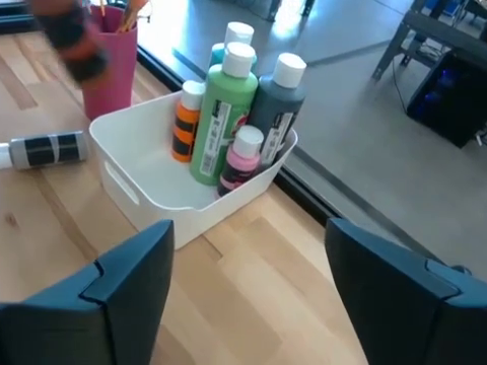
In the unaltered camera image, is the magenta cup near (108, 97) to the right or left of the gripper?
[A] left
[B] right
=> A
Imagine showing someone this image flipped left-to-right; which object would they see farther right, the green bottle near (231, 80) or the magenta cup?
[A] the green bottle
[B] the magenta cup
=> B
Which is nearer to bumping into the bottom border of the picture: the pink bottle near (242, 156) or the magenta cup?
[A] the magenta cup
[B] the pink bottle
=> B
